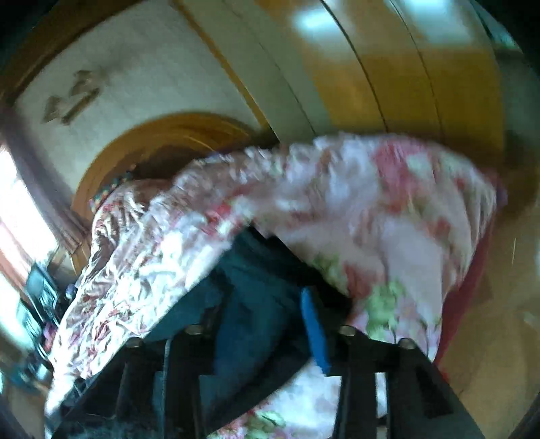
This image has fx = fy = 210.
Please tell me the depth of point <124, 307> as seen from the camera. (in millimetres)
437 millimetres
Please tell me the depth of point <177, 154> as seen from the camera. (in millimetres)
1641 millimetres
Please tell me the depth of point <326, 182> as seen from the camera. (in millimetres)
355 millimetres
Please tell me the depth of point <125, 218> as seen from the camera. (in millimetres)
1176 millimetres
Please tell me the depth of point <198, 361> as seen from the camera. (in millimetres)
65 millimetres
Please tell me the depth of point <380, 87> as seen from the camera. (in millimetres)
748 millimetres
